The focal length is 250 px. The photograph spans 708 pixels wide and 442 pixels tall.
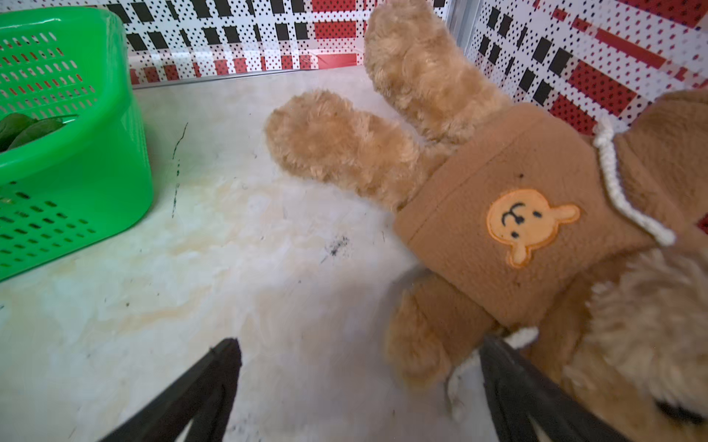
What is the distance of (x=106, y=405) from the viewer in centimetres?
15.4

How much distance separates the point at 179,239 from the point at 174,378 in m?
0.109

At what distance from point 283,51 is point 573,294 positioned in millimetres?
493

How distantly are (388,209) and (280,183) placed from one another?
0.427 feet

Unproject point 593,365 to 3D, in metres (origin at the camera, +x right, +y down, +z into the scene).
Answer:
(0.095, 0.055, 0.099)

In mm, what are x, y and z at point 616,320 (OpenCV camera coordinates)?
(100, 37, 95)

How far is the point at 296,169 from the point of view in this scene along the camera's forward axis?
181mm

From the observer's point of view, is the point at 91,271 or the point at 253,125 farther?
the point at 253,125

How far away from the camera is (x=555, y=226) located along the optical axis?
0.427 feet

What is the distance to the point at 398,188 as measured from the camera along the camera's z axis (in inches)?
7.32

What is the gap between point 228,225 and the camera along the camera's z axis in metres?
0.233

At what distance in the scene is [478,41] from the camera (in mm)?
404

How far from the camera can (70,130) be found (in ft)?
0.491

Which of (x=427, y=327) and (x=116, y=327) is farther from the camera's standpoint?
(x=116, y=327)

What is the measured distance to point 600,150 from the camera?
14.1 centimetres

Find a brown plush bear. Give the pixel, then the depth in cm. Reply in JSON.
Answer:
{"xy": [517, 213], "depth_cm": 13.9}

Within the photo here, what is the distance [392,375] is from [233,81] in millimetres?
453

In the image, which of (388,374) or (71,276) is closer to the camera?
(388,374)
